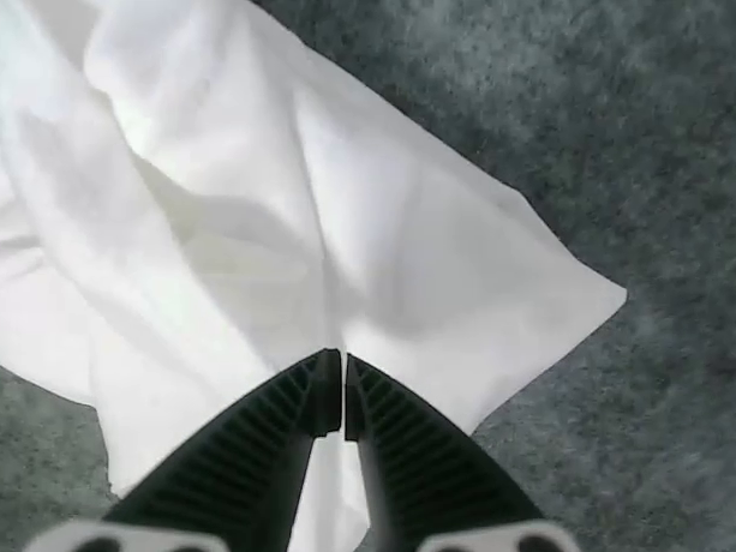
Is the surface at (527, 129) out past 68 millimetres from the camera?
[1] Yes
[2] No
1
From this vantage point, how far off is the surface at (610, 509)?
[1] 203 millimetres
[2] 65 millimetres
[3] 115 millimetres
1
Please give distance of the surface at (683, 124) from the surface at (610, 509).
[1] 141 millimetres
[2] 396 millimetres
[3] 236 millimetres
1
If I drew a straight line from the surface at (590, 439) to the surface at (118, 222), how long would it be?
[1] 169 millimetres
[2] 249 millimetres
1
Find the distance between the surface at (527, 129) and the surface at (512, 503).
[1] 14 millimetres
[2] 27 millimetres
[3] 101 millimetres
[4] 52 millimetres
3
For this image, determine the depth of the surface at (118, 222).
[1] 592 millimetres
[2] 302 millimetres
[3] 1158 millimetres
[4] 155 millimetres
4
